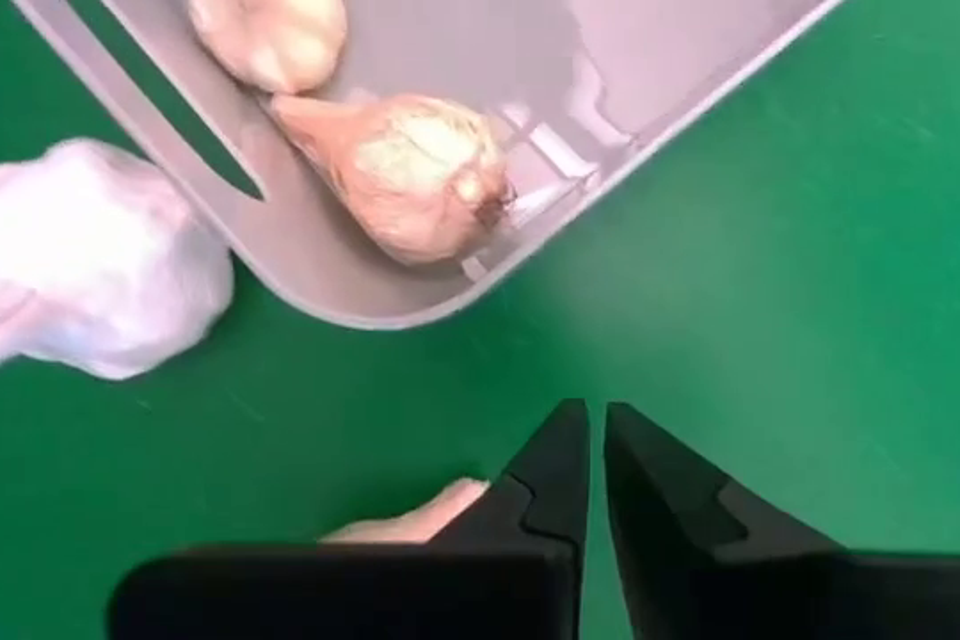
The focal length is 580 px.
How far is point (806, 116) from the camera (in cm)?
17.7
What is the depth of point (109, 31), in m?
0.153
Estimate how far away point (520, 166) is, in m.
0.170
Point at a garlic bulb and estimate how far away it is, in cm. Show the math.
Position in the image: (272, 38)
Opposite edges: (207, 47), (342, 47)
Span in pixels = 342 - 207 = 135 px
True span ≈ 3.3 cm
Depth = focal length * true span / span in pixels = 580 * 3.3 / 135 = 14.2 cm
